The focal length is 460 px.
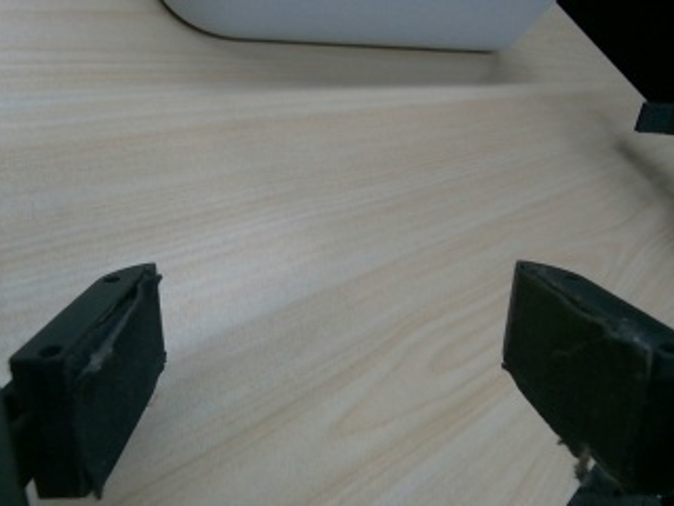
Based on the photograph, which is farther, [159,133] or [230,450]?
[159,133]

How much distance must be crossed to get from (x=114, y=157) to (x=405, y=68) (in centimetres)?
20.0

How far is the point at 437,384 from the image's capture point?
0.17 meters

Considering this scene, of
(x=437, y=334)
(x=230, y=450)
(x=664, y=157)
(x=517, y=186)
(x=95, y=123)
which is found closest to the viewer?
(x=230, y=450)

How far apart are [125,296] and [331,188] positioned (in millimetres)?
130

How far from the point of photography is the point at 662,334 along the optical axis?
70mm

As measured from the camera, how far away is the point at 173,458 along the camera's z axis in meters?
0.12

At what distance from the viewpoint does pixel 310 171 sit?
0.644 ft

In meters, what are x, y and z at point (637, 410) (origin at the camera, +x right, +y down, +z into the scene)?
(0.042, 0.022, 0.067)

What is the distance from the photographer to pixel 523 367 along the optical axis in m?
0.09

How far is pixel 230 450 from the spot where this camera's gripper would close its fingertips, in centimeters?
5.6

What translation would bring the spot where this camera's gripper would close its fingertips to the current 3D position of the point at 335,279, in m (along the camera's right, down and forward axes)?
(-0.001, 0.002, 0.059)

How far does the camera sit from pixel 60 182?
135 millimetres

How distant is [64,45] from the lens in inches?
6.42

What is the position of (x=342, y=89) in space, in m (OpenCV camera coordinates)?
(0.002, -0.086, 0.242)

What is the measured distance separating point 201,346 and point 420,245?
4.43 inches

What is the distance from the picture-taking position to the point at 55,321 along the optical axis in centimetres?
6.8

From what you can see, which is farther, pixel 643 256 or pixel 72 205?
pixel 643 256

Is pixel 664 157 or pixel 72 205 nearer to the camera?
pixel 72 205

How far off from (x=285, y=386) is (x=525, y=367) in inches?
2.94

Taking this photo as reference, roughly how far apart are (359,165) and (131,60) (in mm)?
107

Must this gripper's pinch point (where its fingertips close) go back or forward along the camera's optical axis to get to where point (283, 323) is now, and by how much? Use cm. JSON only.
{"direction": "forward", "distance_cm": 3.8}

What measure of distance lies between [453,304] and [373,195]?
6.0 centimetres

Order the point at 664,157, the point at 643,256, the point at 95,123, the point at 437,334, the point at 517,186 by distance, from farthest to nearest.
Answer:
the point at 664,157 > the point at 643,256 > the point at 517,186 > the point at 437,334 > the point at 95,123

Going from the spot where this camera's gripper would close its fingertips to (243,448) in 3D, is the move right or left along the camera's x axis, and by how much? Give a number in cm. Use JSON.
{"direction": "left", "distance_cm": 2.6}

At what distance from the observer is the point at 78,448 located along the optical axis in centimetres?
6.1

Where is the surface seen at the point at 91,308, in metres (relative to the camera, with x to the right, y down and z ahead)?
(-0.040, 0.009, 0.072)
